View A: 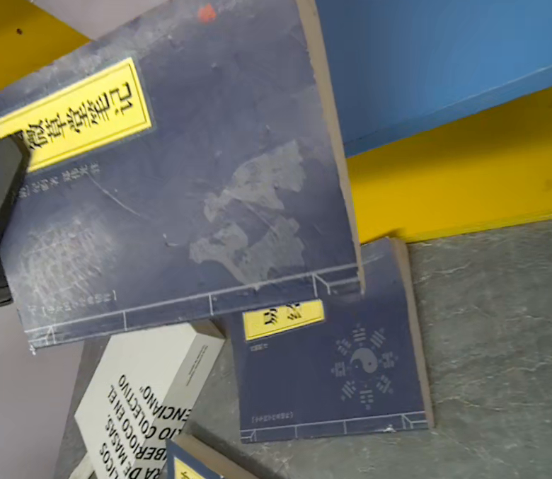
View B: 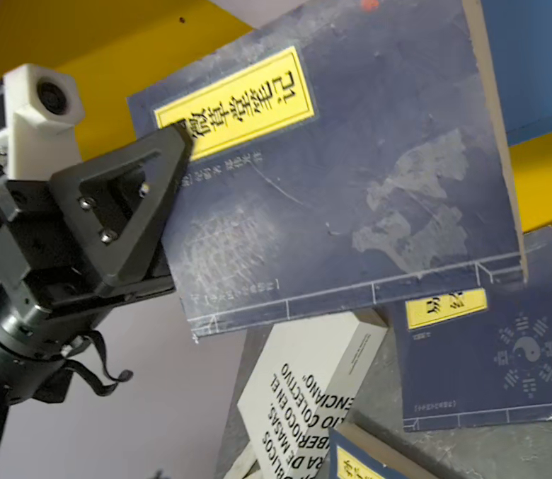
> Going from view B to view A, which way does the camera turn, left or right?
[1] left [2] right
[2] right
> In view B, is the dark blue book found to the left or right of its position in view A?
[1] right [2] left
[1] right
